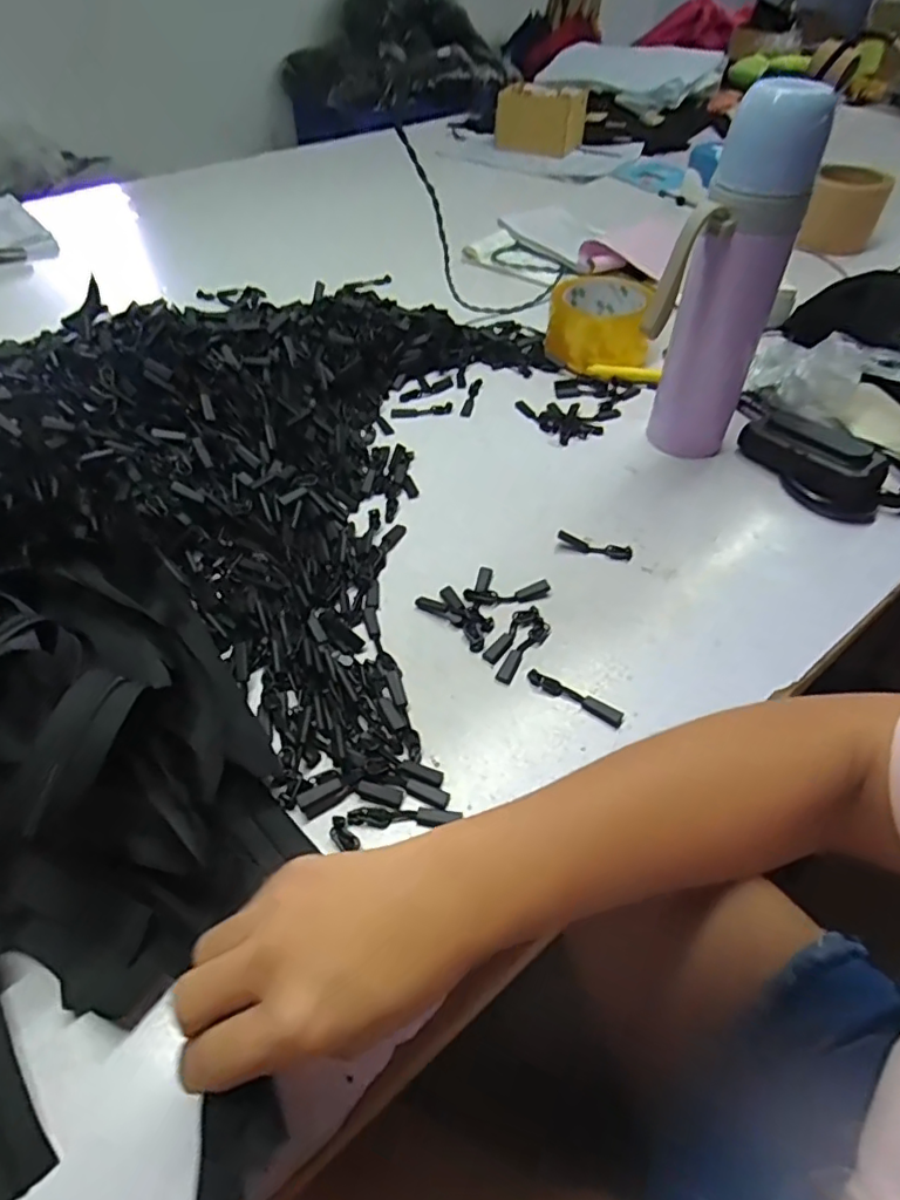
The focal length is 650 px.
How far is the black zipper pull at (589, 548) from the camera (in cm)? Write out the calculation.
Endpoints: (556, 538), (632, 556)
Real size ≈ 5.7 cm
Apparent size = √((632 − 556)² + (556 − 538)²) = 78 px
Depth = focal length × real size / apparent size = 650 × 5.7 / 78 = 47.5 cm
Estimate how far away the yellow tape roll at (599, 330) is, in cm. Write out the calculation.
Endpoints: (545, 343), (648, 343)
Real size ≈ 10.4 cm
Apparent size = 648 − 545 = 103 px
Depth = focal length × real size / apparent size = 650 × 10.4 / 103 = 65.6 cm
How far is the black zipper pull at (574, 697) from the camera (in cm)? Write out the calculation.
Endpoints: (527, 674), (622, 722)
Real size ≈ 6.4 cm
Apparent size = √((622 − 527)² + (722 − 674)²) = 106 px
Depth = focal length × real size / apparent size = 650 × 6.4 / 106 = 39.2 cm
